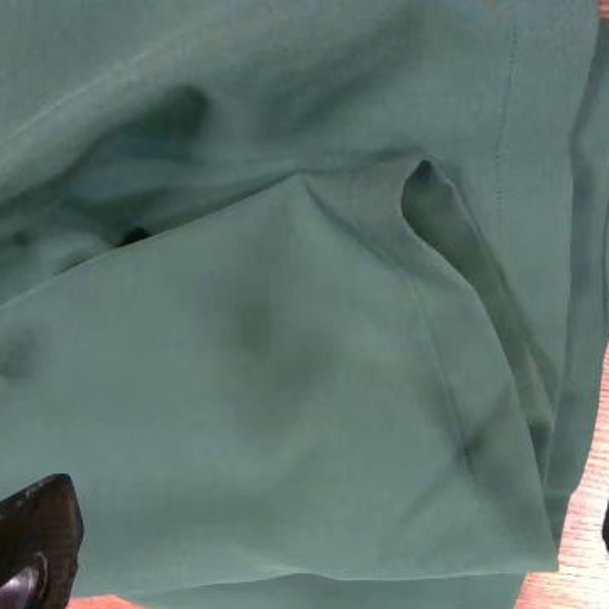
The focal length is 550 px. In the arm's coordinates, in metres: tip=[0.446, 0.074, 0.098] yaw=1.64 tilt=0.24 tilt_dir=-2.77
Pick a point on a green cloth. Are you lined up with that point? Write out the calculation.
Green cloth: pixel (219, 225)
Where the gripper would land: (376, 353)
Error right in the image ~ -0.052 m
Error up in the image ~ 0.042 m
Image right, in the arm's axes = (cos(yaw), sin(yaw)) = (cos(1.64), sin(1.64)) = (-0.069, 0.998)
Image up, in the arm's axes = (-sin(yaw), cos(yaw)) = (-0.998, -0.069)
Move = error right * image right + error up * image up = -0.052 * (-0.069, 0.998) + 0.042 * (-0.998, -0.069) = (-0.038, -0.055) m
Goal = tip + move = (0.446, 0.074) + (-0.038, -0.055) = (0.408, 0.019) m
Distance to move = sqrt((-0.038)**2 + (-0.055)**2) = 0.067 m
Lined up (within 0.02 m)? 0.067 >= 0.02, so no
